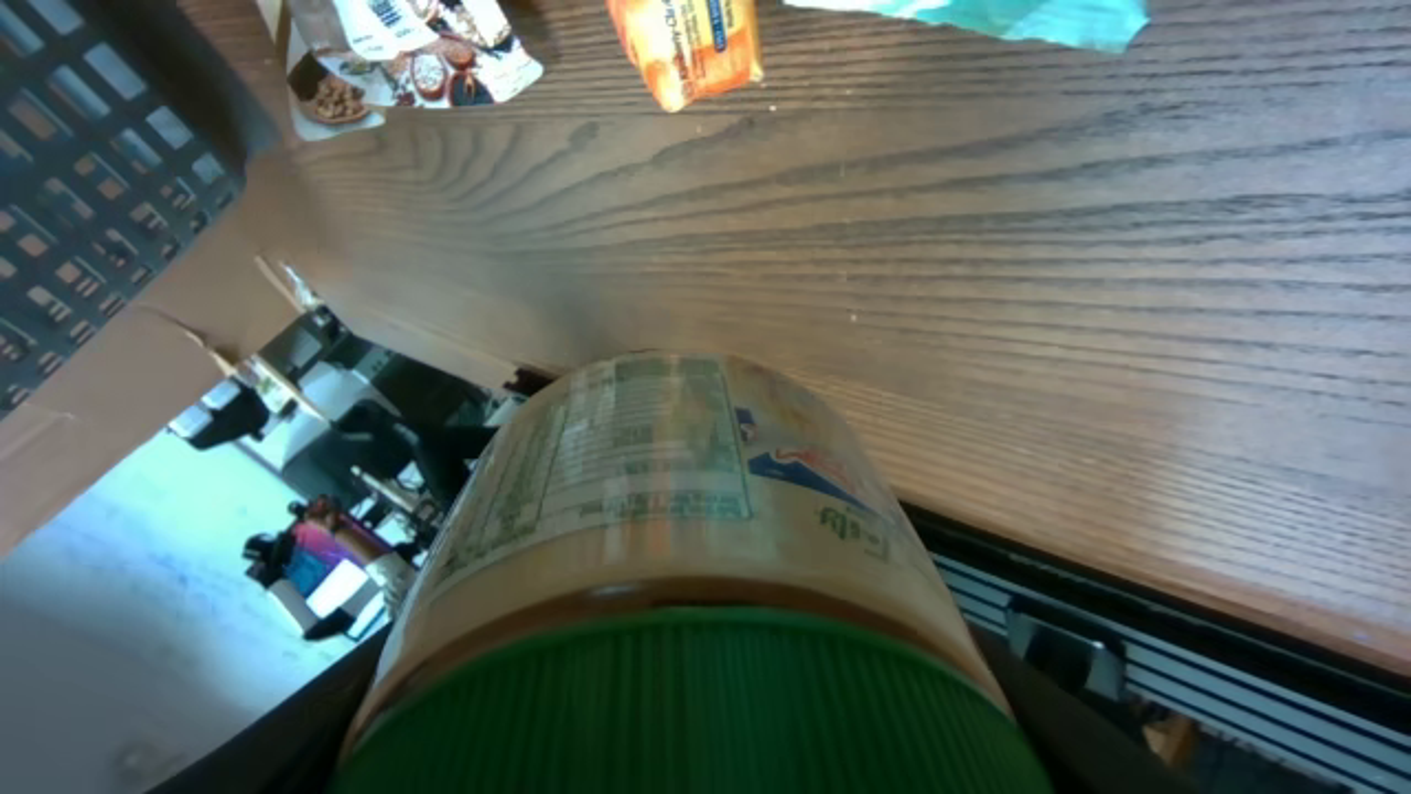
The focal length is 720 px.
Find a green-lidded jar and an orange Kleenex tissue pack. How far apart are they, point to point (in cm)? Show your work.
Green-lidded jar: at (677, 698), depth ≈ 5.4 cm
Orange Kleenex tissue pack: at (688, 36), depth ≈ 14.4 cm
Gap in the image plane ≈ 9.6 cm
Depth gap = 14.4 - 5.4 = 9.0 cm
Straight-line distance = √(gap in the image plane² + depth gap²) = √(9.6² + 9.0²) = 13.2 cm
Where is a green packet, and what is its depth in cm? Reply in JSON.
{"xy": [1090, 31], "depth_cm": 12.6}
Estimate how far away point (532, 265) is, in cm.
38.6
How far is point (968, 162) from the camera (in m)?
0.18
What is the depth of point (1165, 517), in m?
0.23
